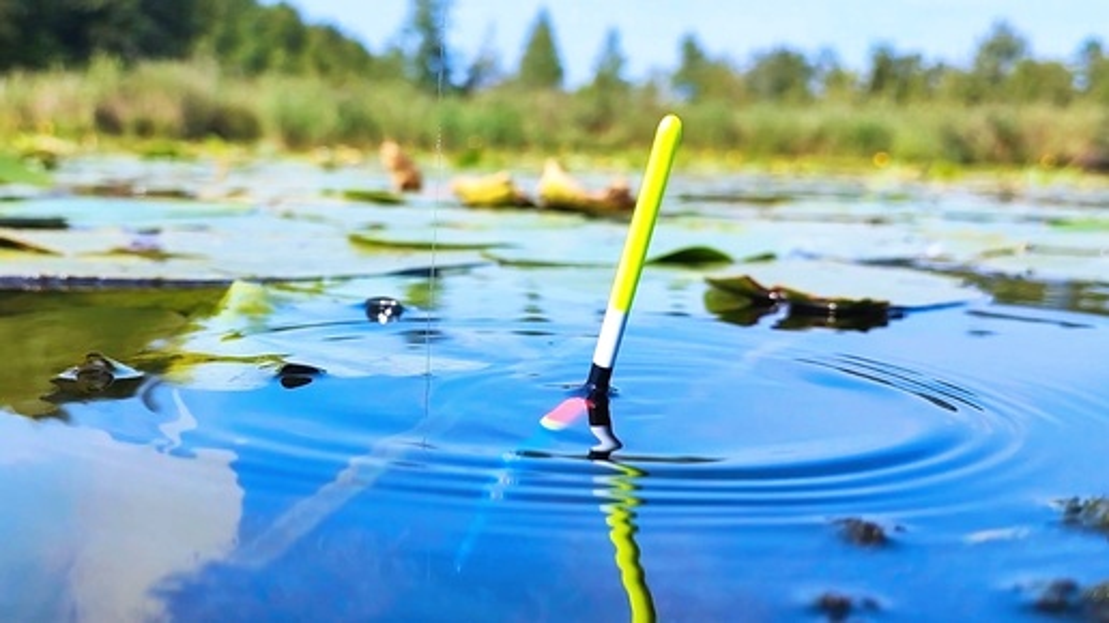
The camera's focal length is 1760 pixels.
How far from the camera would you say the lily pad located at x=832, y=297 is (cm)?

89.5 centimetres

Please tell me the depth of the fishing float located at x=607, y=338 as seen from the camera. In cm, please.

60.9 centimetres

